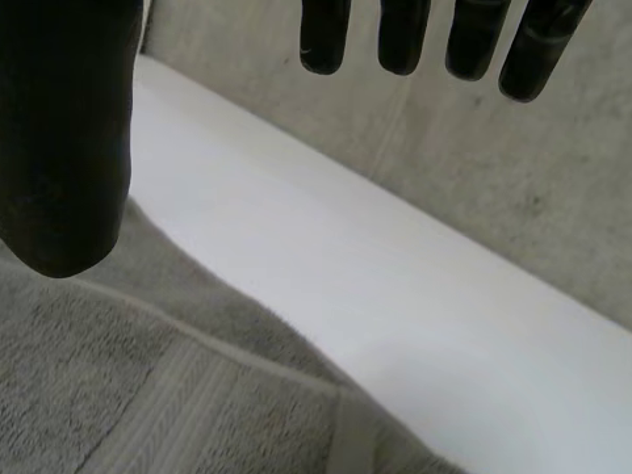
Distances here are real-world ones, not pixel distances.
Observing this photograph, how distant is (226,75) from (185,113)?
20.3cm

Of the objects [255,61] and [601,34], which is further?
[255,61]

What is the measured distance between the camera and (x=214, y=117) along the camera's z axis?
73.3 cm

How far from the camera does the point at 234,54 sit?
0.846m

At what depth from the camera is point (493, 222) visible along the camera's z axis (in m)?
0.612

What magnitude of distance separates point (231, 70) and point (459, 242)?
48.7 centimetres

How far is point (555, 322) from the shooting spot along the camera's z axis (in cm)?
49.2

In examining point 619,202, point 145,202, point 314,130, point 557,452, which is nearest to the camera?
point 557,452

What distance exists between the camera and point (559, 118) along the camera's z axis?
1.810 feet

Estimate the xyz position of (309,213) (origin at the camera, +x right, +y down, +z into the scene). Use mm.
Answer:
(-7, -24, 520)

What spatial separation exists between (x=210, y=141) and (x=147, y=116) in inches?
3.32

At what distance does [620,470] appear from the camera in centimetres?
32.4

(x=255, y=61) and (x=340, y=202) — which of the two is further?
(x=255, y=61)

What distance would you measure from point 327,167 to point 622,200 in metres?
0.350

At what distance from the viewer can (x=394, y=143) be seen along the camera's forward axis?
68.0 centimetres

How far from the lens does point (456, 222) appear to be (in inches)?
25.19

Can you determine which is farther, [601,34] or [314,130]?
[314,130]

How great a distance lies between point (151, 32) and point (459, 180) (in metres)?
0.687

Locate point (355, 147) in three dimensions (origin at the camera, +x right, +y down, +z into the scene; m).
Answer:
(0.055, -0.125, 0.720)

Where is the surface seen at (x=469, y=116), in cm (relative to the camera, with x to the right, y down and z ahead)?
(18.4, -14.5, 61.3)

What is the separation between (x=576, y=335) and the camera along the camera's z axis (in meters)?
0.484

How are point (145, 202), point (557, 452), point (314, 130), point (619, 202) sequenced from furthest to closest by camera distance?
point (314, 130)
point (619, 202)
point (145, 202)
point (557, 452)

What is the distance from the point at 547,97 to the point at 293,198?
299 millimetres
